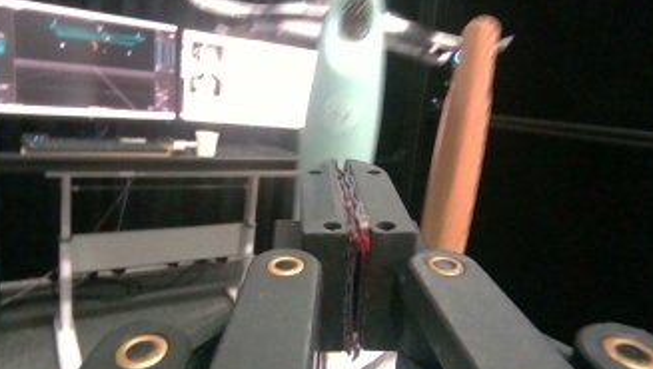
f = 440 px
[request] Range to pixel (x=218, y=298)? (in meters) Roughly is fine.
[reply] 2.07 m
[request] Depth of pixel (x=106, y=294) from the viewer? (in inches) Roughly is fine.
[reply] 76 in
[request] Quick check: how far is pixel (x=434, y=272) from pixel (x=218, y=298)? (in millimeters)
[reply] 2140 mm
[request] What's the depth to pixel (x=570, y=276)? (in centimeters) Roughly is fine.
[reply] 126 cm
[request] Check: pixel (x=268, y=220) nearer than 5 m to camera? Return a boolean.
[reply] True
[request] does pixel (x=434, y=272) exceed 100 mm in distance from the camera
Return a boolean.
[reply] False
